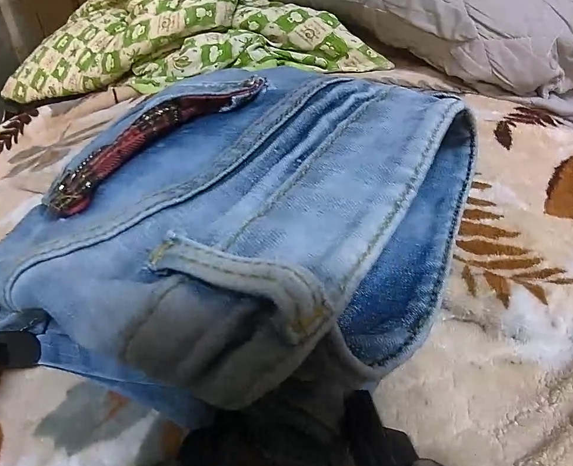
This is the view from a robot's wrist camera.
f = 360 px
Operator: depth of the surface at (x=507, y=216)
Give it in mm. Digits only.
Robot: 192
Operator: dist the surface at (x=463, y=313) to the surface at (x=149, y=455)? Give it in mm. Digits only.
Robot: 140
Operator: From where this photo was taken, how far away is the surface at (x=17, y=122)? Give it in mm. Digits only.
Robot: 455
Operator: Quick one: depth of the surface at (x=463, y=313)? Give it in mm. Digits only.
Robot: 140
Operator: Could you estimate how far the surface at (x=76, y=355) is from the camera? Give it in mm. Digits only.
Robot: 126
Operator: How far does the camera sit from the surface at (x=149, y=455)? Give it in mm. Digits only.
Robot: 108
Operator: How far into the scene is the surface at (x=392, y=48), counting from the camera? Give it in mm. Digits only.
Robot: 433
